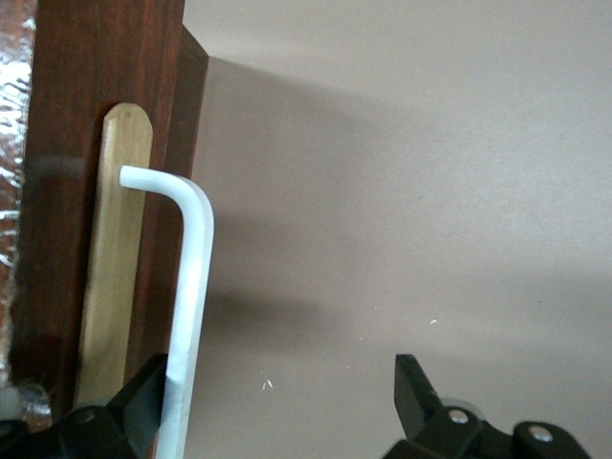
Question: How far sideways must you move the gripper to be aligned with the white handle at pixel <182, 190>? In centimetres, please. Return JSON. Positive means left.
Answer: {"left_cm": 3.4}

